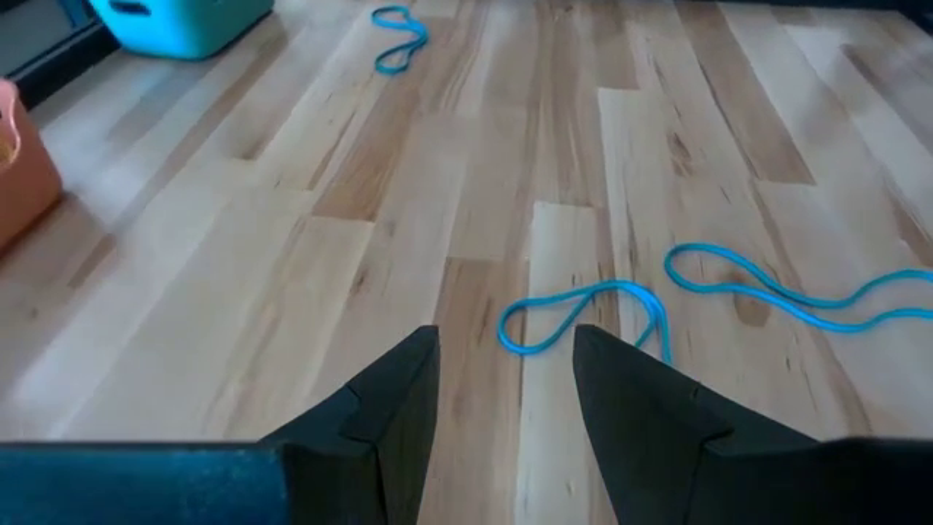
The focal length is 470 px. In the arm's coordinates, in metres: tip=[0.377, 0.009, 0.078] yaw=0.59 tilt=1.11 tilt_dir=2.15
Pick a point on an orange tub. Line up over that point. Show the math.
Orange tub: pixel (31, 181)
Spot straight below the gripper: (495, 485)
Gap right in the picture ≈ -0.242 m
Gap up in the picture ≈ 0.143 m
Picture right, in the arm's axes = (cos(yaw), sin(yaw)) = (cos(0.59), sin(0.59)) = (0.831, 0.556)
Picture up, in the arm's axes = (-sin(yaw), cos(yaw)) = (-0.556, 0.831)
Move = gap right · picture right + gap up · picture up = -0.242 · (0.831, 0.556) + 0.143 · (-0.556, 0.831) = (-0.281, -0.016) m
Goal = tip + move = (0.377, 0.009) + (-0.281, -0.016) = (0.096, -0.007) m
Distance to move = √((-0.281)² + (-0.016)²) = 0.281 m
Lined up before the move (within 0.02 m)? 0.281 ≥ 0.02, so no
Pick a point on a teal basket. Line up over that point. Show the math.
Teal basket: pixel (182, 29)
Spot straight below the gripper: (495, 485)
Gap right in the picture ≈ -0.231 m
Gap up in the picture ≈ 0.322 m
Picture right, in the arm's axes = (cos(yaw), sin(yaw)) = (cos(0.59), sin(0.59)) = (0.831, 0.556)
Picture up, in the arm's axes = (-sin(yaw), cos(yaw)) = (-0.556, 0.831)
Move = gap right · picture right + gap up · picture up = -0.231 · (0.831, 0.556) + 0.322 · (-0.556, 0.831) = (-0.371, 0.139) m
Goal = tip + move = (0.377, 0.009) + (-0.371, 0.139) = (0.006, 0.148) m
Distance to move = √((-0.371)² + 0.139²) = 0.396 m
Lined up before the move (within 0.02 m)? 0.396 ≥ 0.02, so no
